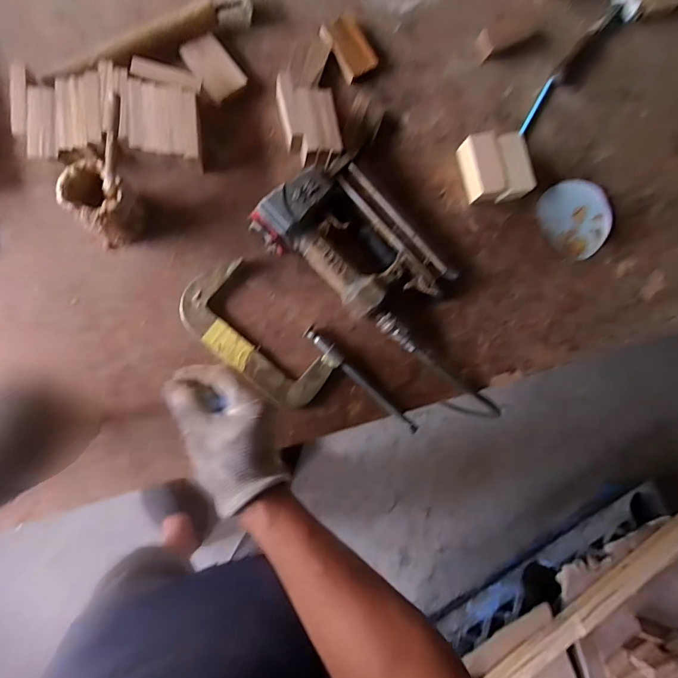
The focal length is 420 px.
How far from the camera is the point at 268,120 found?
554 mm

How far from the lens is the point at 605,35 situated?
65.2 centimetres

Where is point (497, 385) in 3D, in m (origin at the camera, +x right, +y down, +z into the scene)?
(0.515, 0.152, 1.365)

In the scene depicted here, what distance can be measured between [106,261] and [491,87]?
0.589m

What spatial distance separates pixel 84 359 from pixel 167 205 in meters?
0.216

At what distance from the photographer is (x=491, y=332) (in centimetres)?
60.0

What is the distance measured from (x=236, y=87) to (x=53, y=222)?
0.927 ft

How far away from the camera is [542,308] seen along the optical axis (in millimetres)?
619

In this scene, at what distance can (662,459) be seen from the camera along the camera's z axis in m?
1.359

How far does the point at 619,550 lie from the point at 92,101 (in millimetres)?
1688

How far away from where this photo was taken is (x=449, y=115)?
2.002ft

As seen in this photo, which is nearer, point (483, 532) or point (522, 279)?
point (522, 279)

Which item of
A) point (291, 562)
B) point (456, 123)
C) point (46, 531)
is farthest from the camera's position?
point (46, 531)

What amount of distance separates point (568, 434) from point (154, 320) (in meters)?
1.341

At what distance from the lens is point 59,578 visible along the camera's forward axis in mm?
1169

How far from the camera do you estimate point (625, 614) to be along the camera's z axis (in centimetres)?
127.0

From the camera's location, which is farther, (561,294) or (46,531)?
(46,531)

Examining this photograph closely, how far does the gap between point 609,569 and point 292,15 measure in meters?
1.613

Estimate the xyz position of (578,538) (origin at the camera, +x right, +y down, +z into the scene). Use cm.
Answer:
(74.3, 62.1, 130.3)

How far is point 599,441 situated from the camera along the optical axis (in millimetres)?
1372

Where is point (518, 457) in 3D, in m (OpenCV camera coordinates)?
(0.583, 0.384, 1.361)

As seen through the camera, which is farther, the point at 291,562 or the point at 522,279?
the point at 522,279

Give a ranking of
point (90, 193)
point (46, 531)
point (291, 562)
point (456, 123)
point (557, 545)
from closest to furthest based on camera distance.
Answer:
point (291, 562), point (90, 193), point (456, 123), point (46, 531), point (557, 545)
